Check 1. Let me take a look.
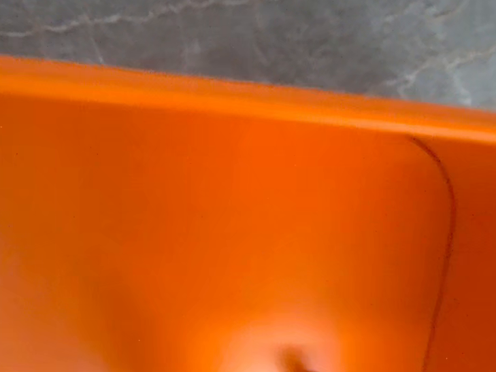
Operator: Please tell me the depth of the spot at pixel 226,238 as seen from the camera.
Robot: Roughly 11.2 cm.
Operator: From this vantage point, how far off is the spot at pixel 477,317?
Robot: Roughly 10.4 cm.
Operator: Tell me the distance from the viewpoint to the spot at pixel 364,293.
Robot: Roughly 11.8 cm.
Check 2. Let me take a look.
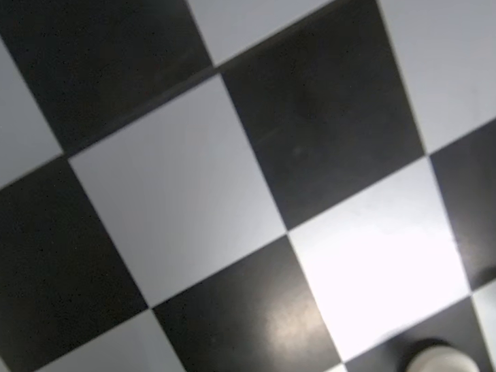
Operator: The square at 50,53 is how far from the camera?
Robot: Roughly 8.1 cm.
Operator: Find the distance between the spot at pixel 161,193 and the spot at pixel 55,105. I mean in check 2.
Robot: Roughly 2.4 cm.
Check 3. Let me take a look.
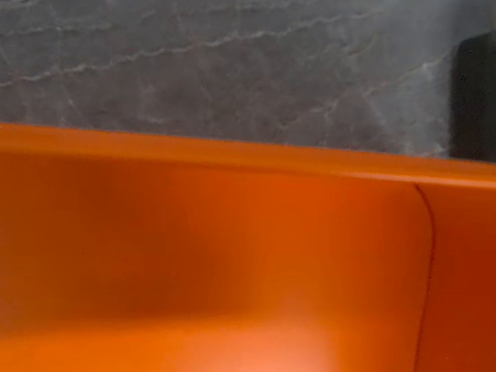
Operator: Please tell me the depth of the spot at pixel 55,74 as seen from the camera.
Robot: Roughly 12.4 cm.
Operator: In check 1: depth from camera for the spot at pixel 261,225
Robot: Roughly 11.3 cm.
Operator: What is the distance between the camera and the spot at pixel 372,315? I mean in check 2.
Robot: Roughly 9.9 cm.
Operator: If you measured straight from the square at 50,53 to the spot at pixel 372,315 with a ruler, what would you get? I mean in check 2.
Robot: Roughly 8.0 cm.
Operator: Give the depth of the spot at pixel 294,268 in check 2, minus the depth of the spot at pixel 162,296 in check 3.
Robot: -3.3 cm.
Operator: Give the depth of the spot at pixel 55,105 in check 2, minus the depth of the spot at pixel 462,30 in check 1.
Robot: -3.7 cm.
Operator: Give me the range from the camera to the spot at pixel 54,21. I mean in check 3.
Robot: Roughly 12.4 cm.
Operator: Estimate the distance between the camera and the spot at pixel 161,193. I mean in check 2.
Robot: Roughly 8.7 cm.
